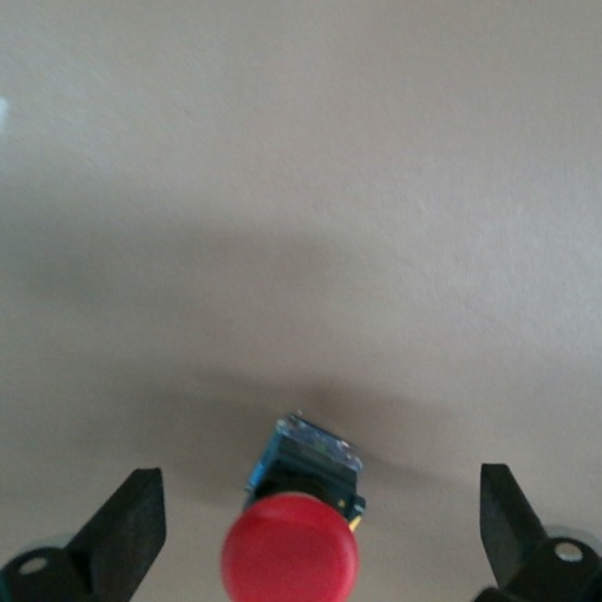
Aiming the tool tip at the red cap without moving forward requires 0.009 m left and 0.013 m down.
